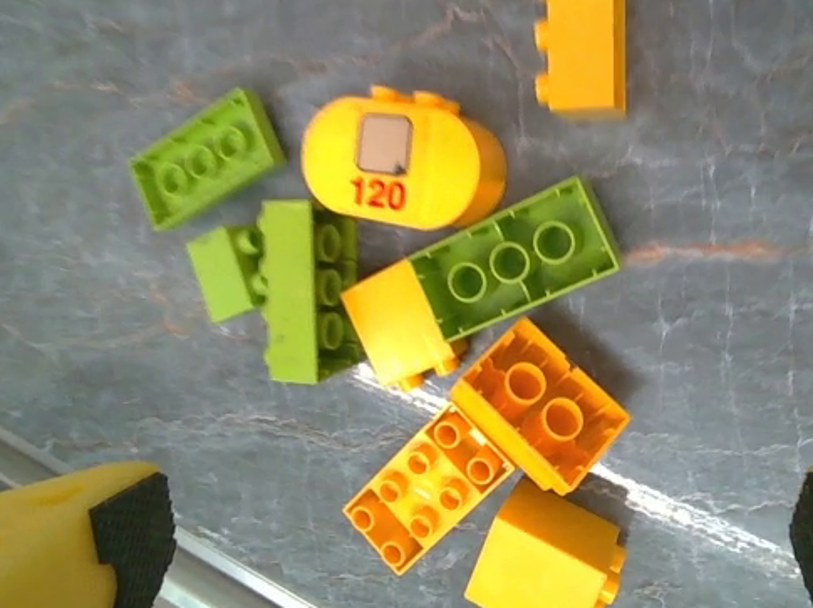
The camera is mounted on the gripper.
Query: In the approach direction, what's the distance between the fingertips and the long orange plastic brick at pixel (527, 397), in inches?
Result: 3.9
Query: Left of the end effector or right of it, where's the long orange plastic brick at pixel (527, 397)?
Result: right
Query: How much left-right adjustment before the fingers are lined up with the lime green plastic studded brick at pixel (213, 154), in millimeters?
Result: 105 left
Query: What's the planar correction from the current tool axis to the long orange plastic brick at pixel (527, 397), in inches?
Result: 0.6 right, 2.5 down
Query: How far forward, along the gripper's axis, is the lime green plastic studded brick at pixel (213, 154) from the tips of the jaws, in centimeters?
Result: 17.8
